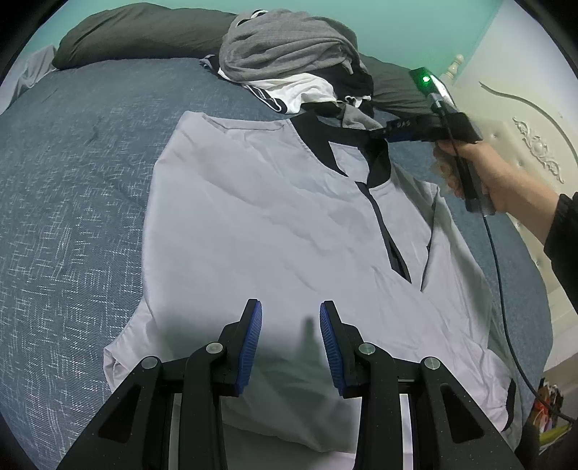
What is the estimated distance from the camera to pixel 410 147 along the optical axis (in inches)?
22.69

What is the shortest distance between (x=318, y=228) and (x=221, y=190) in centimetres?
9.4

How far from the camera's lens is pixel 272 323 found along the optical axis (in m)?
0.15

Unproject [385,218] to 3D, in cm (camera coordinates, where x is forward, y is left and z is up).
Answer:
(26.9, -12.2, 3.7)

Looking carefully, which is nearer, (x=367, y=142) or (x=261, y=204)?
(x=261, y=204)

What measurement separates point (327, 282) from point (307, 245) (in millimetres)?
36

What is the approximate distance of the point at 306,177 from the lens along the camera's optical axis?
0.834 ft

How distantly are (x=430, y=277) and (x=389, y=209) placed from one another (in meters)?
0.11

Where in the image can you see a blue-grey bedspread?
(72, 216)

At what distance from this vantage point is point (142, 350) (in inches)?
4.06

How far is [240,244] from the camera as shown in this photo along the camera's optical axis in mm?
171

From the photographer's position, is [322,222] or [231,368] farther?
[322,222]

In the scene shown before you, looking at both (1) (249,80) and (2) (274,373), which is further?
(1) (249,80)

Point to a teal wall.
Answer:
(397, 21)

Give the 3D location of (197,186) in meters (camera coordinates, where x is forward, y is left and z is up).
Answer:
(0.174, 0.077, 0.051)

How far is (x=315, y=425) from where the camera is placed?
0.12 meters

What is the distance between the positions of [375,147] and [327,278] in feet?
0.90

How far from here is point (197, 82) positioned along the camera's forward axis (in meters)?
0.35

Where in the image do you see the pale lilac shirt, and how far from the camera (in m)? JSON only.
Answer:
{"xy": [271, 224], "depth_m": 0.191}

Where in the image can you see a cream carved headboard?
[523, 119]

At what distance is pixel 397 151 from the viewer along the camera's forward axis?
0.49 meters
